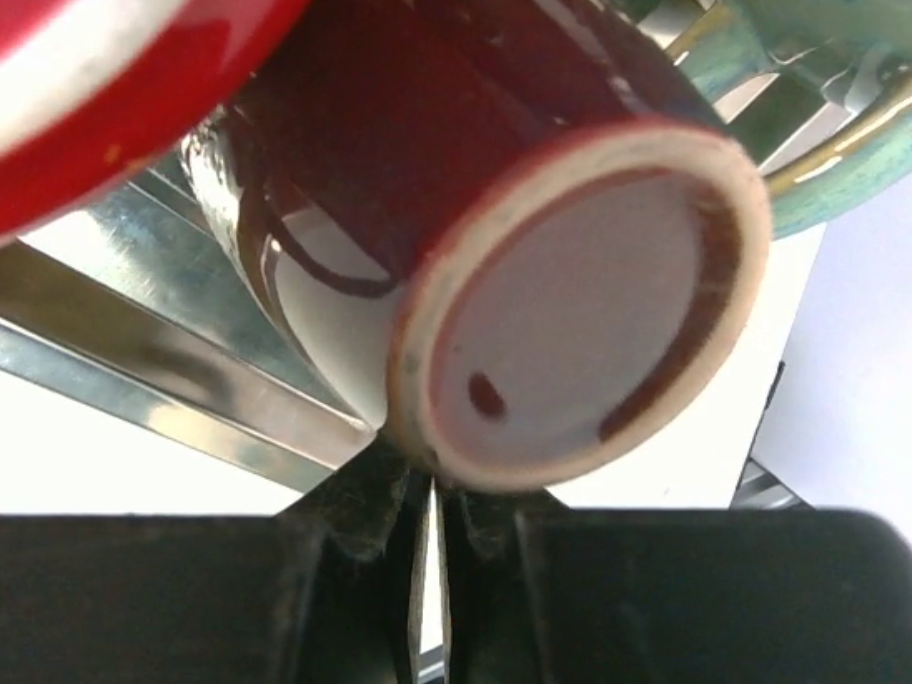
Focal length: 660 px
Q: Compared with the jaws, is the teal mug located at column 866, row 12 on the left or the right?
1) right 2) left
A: 1) right
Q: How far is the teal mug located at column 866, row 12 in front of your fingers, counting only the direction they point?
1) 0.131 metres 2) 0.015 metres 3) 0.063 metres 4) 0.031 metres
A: 2) 0.015 metres
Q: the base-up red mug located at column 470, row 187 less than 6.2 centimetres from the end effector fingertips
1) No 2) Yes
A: 1) No
